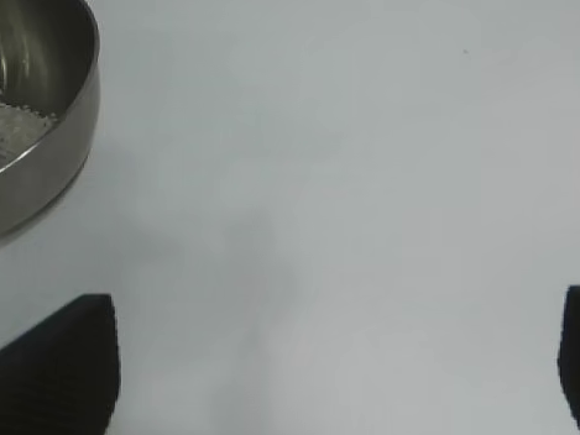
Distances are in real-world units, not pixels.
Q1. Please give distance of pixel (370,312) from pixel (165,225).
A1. 5.5 inches

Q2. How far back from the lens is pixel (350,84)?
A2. 19.1 inches

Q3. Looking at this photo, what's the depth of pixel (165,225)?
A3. 16.1 inches

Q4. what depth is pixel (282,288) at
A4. 14.9 inches

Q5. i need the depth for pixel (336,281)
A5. 14.9 inches

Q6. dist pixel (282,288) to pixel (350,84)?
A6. 7.4 inches

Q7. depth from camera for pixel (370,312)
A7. 14.5 inches

